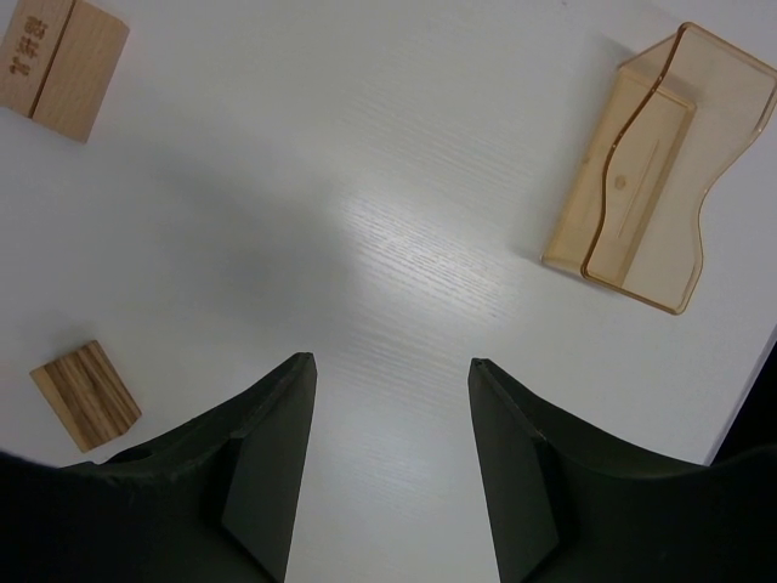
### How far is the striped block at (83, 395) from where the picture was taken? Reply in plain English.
Approximately 11.4 inches.

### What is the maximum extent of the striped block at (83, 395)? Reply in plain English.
Roughly 2.3 inches.

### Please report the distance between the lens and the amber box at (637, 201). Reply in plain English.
It's about 14.1 inches away.

